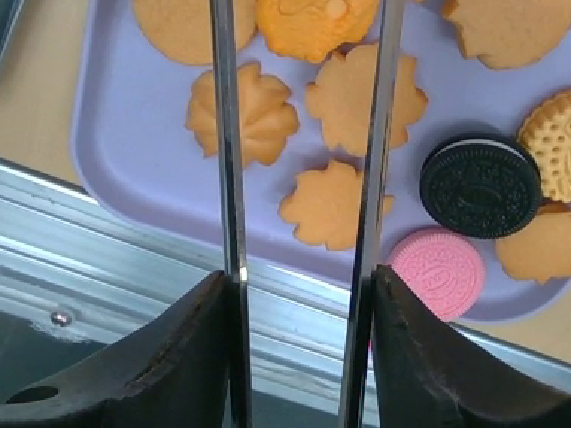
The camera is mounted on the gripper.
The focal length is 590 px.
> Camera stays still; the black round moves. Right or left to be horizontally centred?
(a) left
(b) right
a
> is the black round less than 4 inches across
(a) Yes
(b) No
a
